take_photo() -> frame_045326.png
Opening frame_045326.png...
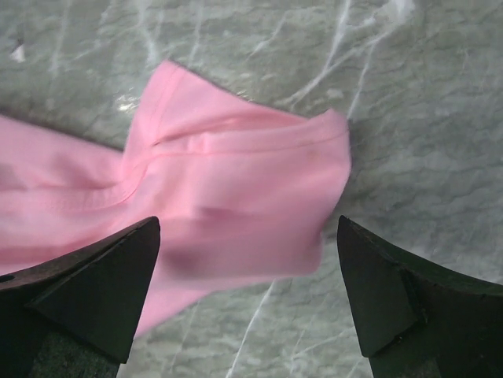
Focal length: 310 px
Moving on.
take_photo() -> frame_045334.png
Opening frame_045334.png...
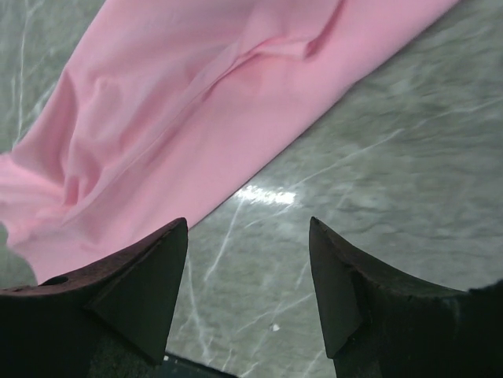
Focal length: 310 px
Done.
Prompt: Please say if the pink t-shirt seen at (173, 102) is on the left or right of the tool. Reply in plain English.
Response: The answer is left.

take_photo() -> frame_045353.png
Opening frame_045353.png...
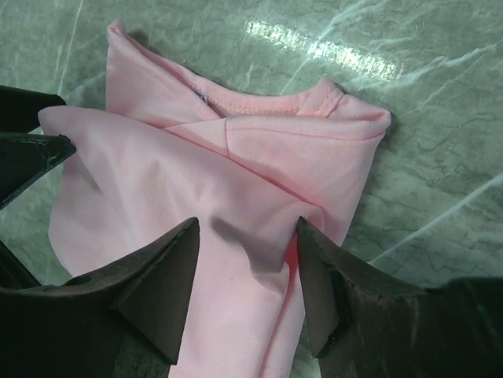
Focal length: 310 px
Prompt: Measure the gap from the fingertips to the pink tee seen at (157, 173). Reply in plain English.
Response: Looks like 7 cm.

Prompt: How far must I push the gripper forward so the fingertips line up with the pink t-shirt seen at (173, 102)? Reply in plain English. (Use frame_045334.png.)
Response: 15 cm or so.

